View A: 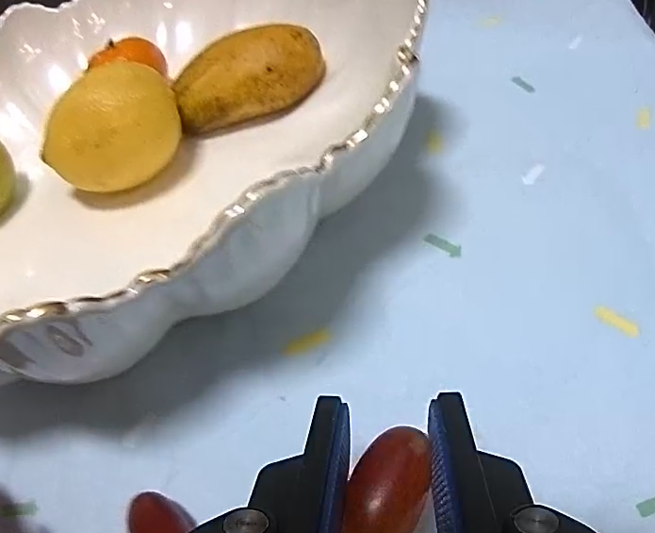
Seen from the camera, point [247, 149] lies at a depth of 25.3 centimeters.
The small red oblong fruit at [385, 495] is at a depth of 10.7 centimeters.
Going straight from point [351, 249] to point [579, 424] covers 10.2 centimeters.
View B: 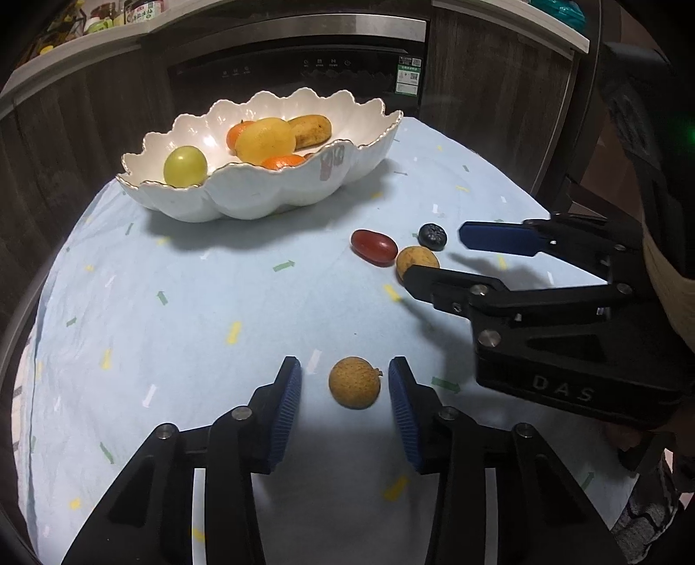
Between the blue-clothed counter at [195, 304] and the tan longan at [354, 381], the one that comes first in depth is the tan longan.
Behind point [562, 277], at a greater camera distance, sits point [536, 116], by 18.7 centimeters.
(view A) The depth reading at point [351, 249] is 21.1 centimeters.
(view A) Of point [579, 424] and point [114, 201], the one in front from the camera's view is point [579, 424].
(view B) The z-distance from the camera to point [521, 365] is 6.2 centimeters.
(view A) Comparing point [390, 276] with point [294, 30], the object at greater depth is point [294, 30].
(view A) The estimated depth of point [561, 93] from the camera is 25.1 centimeters.
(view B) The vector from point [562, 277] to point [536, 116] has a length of 46.9 centimeters.
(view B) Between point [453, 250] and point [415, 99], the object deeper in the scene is point [415, 99].
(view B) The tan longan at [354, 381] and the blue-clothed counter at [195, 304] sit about 11.2 centimeters from each other.
